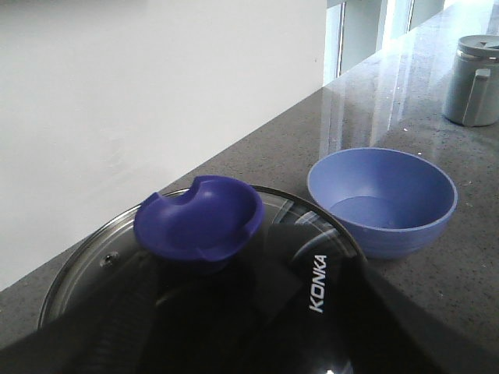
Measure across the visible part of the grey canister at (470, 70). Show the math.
Physical span ≈ 14.2 cm
Edges: (470, 36), (470, 126)
Apparent span = 126 - 36 = 90 px
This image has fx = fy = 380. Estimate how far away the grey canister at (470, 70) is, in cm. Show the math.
Distance = focal length · physical span / apparent span = 380 · 14.2 / 90 = 60.0 cm
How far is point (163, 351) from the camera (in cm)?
16.6
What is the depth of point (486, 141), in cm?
58.7
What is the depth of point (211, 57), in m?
0.519
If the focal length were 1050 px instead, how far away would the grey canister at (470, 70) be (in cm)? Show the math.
Distance = focal length · physical span / apparent span = 1050 · 14.2 / 90 = 165.7 cm
